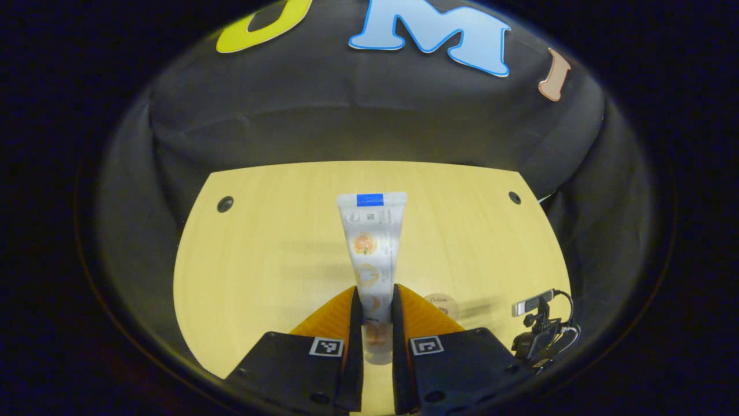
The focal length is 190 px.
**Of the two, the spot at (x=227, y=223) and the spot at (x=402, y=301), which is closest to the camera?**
the spot at (x=402, y=301)

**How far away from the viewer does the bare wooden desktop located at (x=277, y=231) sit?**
approx. 384 mm

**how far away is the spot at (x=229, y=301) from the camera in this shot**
approx. 259 mm

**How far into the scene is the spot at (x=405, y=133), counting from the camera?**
approx. 464 mm

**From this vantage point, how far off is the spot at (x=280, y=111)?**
approx. 384 mm

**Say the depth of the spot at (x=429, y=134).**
approx. 463 mm

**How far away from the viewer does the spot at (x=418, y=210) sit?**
approx. 442 mm

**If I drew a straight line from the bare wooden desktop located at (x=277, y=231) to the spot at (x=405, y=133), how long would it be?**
approx. 440 mm

